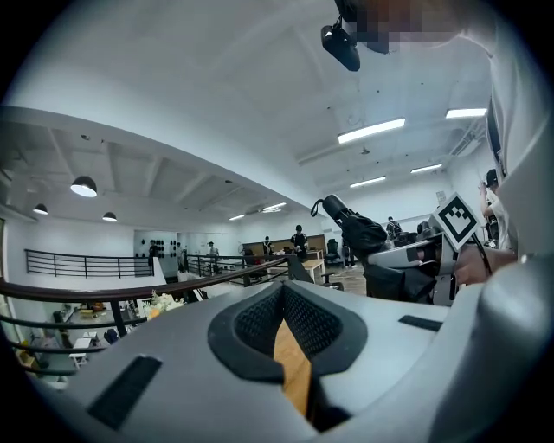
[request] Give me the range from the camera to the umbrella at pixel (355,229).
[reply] 0.7 ft
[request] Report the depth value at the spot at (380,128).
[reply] 5.3 ft
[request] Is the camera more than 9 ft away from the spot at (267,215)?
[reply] yes
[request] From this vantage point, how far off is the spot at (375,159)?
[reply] 12.2 ft
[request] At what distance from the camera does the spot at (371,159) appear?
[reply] 12.3 ft
